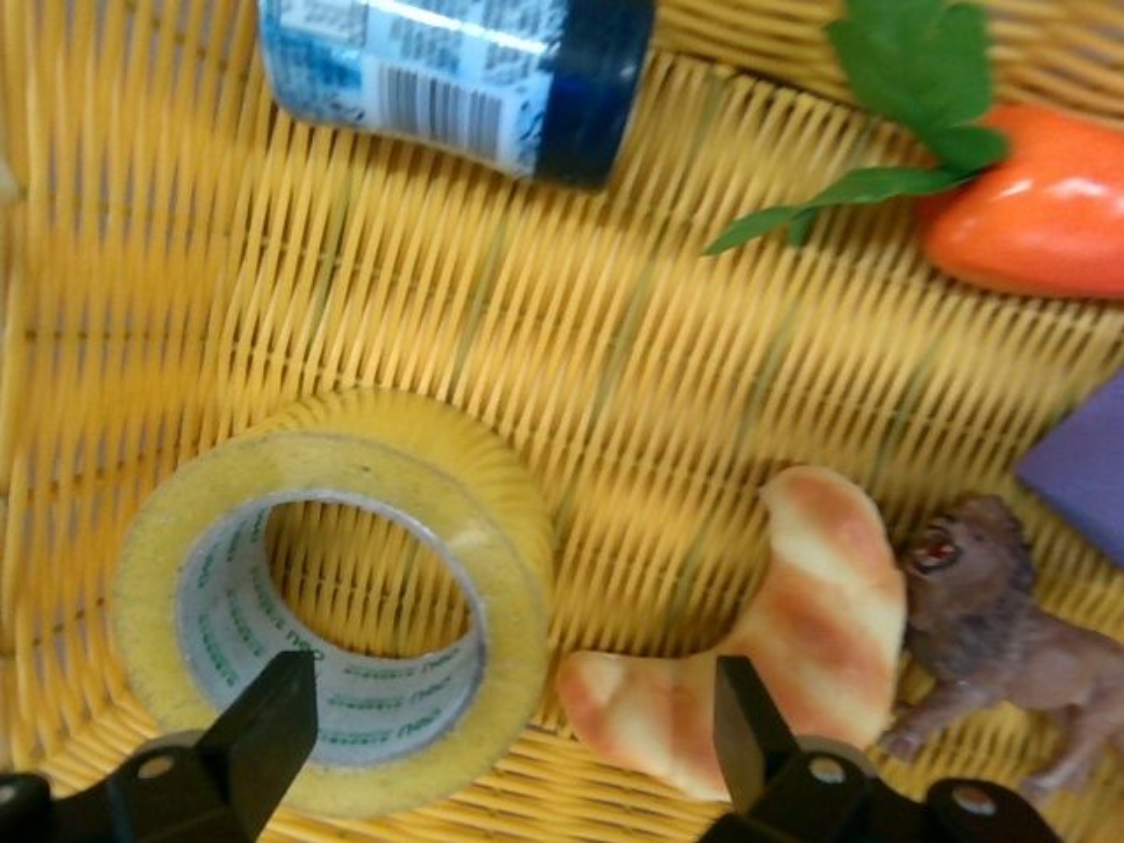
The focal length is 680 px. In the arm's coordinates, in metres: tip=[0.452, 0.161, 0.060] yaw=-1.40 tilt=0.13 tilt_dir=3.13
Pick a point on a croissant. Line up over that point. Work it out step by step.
Croissant: at (821, 624)
Where the gripper would land: (524, 650)
Offset right in the picture ≈ 0.083 m
Offset up in the picture ≈ -0.004 m
Picture right, in the arm's axes = (cos(yaw), sin(yaw)) = (cos(-1.40), sin(-1.40)) = (0.170, -0.985)
Picture up, in the arm's axes = (-sin(yaw), cos(yaw)) = (0.985, 0.170)
Move = offset right * picture right + offset up * picture up = 0.083 * (0.170, -0.985) + (-0.004) * (0.985, 0.170) = (0.010, -0.082) m
New position = tip + move = (0.452, 0.161) + (0.010, -0.082) = (0.462, 0.079) m
Distance to move = sqrt(0.010^2 + (-0.082)^2) = 0.083 m
Lined up before the move (within 0.02 m)? 0.083 >= 0.02, so no
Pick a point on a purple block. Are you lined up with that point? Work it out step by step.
Purple block: at (1075, 469)
Where the gripper would land: (524, 650)
Offset right in the picture ≈ 0.153 m
Offset up in the picture ≈ 0.039 m
Picture right, in the arm's axes = (cos(yaw), sin(yaw)) = (cos(-1.40), sin(-1.40)) = (0.170, -0.985)
Picture up, in the arm's axes = (-sin(yaw), cos(yaw)) = (0.985, 0.170)
Move = offset right * picture right + offset up * picture up = 0.153 * (0.170, -0.985) + 0.039 * (0.985, 0.170) = (0.064, -0.144) m
New position = tip + move = (0.452, 0.161) + (0.064, -0.144) = (0.516, 0.017) m
Distance to move = sqrt(0.064^2 + (-0.144)^2) = 0.158 m
Lined up (within 0.02 m)? 0.158 >= 0.02, so no
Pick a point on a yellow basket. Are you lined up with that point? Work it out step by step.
Yellow basket: at (216, 259)
Where the gripper would land: (524, 650)
Offset right in the picture ≈ -0.090 m
Offset up in the picture ≈ 0.099 m
Picture right, in the arm's axes = (cos(yaw), sin(yaw)) = (cos(-1.40), sin(-1.40)) = (0.170, -0.985)
Picture up, in the arm's axes = (-sin(yaw), cos(yaw)) = (0.985, 0.170)
Move = offset right * picture right + offset up * picture up = -0.090 * (0.170, -0.985) + 0.099 * (0.985, 0.170) = (0.082, 0.105) m
New position = tip + move = (0.452, 0.161) + (0.082, 0.105) = (0.534, 0.266) m
Distance to move = sqrt(0.082^2 + 0.105^2) = 0.133 m
Lined up (within 0.02 m)? 0.133 >= 0.02, so no
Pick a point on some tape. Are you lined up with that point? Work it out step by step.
Tape: at (411, 727)
Where the gripper would land: (524, 650)
Offset right in the picture ≈ -0.034 m
Offset up in the picture ≈ -0.033 m
Picture right, in the arm's axes = (cos(yaw), sin(yaw)) = (cos(-1.40), sin(-1.40)) = (0.170, -0.985)
Picture up, in the arm's axes = (-sin(yaw), cos(yaw)) = (0.985, 0.170)
Move = offset right * picture right + offset up * picture up = -0.034 * (0.170, -0.985) + (-0.033) * (0.985, 0.170) = (-0.038, 0.028) m
New position = tip + move = (0.452, 0.161) + (-0.038, 0.028) = (0.414, 0.189) m
Distance to move = sqrt((-0.038)^2 + 0.028^2) = 0.047 m
Lined up (within 0.02 m)? 0.047 >= 0.02, so no
